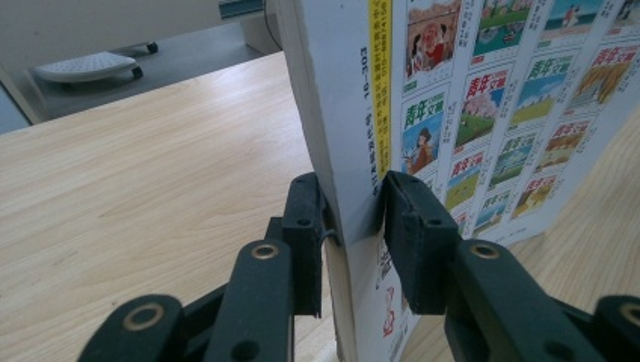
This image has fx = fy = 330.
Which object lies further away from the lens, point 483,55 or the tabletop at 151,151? the tabletop at 151,151
